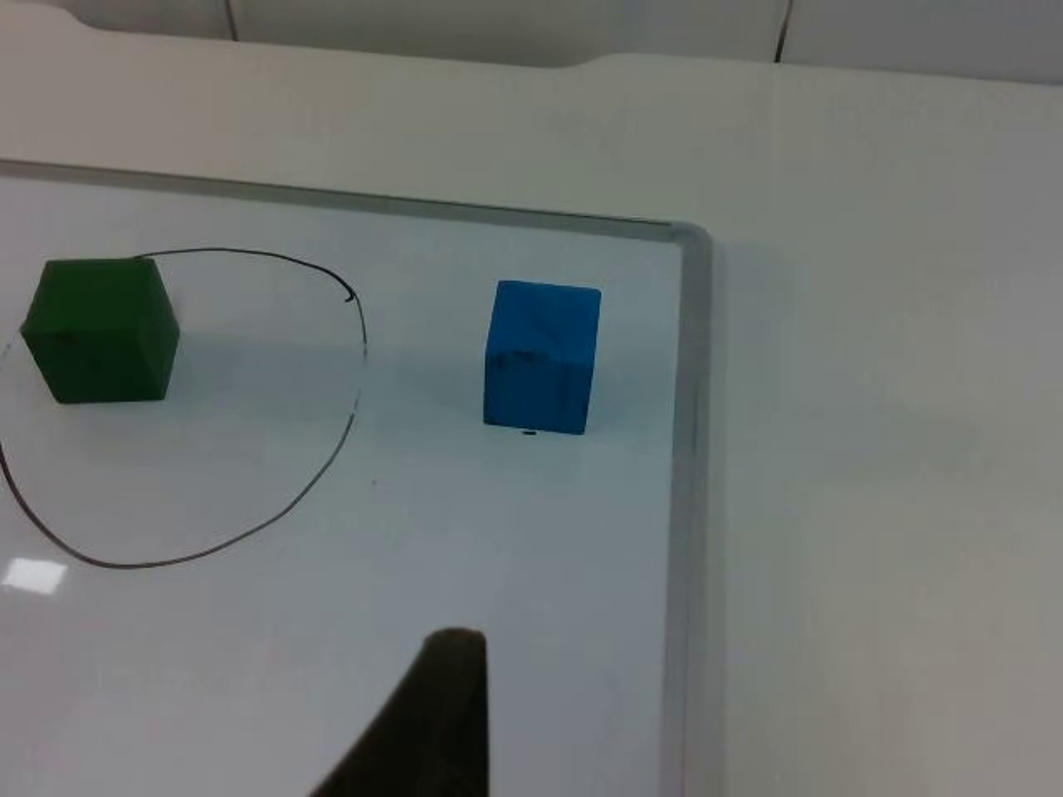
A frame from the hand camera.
Prompt: Give me the width of the solid blue cube at pixel <543, 324>, please.
A: 0.02 m B: 0.10 m C: 0.19 m D: 0.05 m
Response: D: 0.05 m

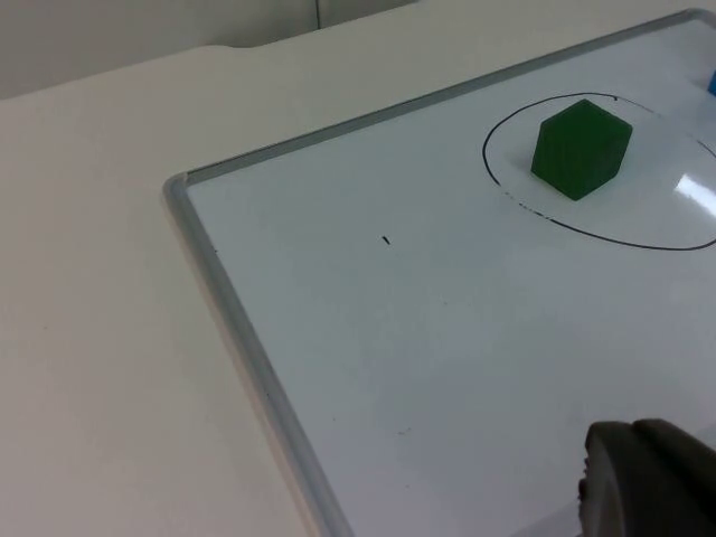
Prompt: Give me the width of the green cube at pixel <583, 142>, please.
A: 0.08 m B: 0.04 m
Response: A: 0.08 m

